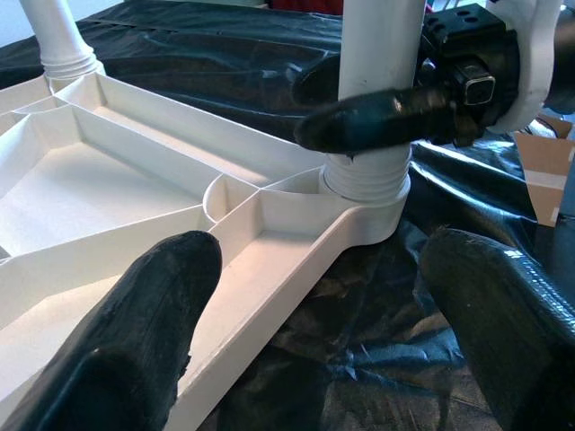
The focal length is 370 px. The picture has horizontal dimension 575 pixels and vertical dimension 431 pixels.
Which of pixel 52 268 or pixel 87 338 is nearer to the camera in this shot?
pixel 87 338

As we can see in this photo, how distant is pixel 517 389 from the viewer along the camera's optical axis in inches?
2.55

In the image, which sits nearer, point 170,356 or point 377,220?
point 170,356

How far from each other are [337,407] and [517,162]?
0.226 m

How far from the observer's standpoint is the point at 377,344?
186 mm

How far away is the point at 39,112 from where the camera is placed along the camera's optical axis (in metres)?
0.301

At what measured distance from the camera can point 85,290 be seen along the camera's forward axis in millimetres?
196

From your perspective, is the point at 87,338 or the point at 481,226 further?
the point at 481,226

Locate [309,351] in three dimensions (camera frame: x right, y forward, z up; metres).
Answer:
(0.009, 0.184, -0.067)

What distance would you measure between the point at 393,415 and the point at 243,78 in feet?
1.185

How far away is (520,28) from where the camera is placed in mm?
146

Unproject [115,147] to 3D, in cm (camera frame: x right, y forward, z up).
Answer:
(-14.1, 29.2, 5.7)

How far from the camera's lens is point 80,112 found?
0.999 ft

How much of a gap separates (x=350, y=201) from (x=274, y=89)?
229 millimetres

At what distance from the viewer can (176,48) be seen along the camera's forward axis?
0.486 metres

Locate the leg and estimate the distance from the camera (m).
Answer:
[378,55], 0.161 m

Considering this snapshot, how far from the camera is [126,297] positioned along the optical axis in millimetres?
65
